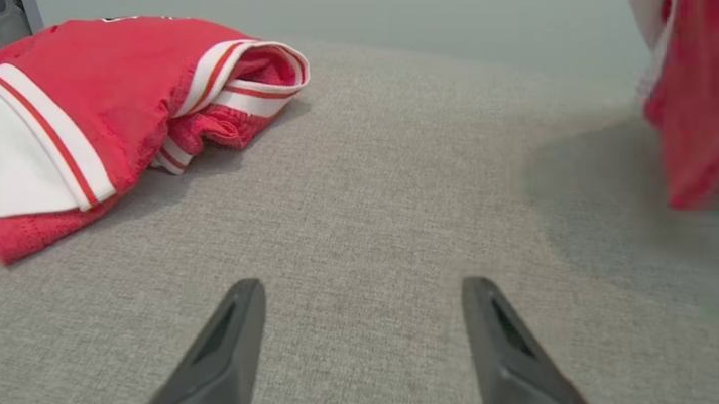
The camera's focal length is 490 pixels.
How far does the point at (4, 329) lie from the point of view of this shot? [centimetres] Answer in a sentence.
Measured from the camera, the point at (4, 329) is 18.5 cm away.
Which would the camera see as farther away: the point at (127, 252) or the point at (5, 332)? Answer in a sentence.
Between the point at (127, 252) and the point at (5, 332), the one lying at greater depth is the point at (127, 252).
How far off is the point at (423, 61) from whoever took this picture? [centimetres] Answer in a sentence.
The distance from the camera to the point at (423, 61) comes out to 41.2 cm.
Range to the point at (425, 288)? [centimetres] Answer in a sentence.
From the viewpoint of this photo, the point at (425, 288) is 19.9 cm away.
What distance separates the point at (388, 254) from the camera? [centimetres] Answer in a sentence.
Judging by eye, the point at (388, 254) is 21.5 cm from the camera.
Depth of the point at (439, 231) from the viewer? [centimetres] Answer in a sentence.
Judging by eye, the point at (439, 231) is 22.7 cm from the camera.
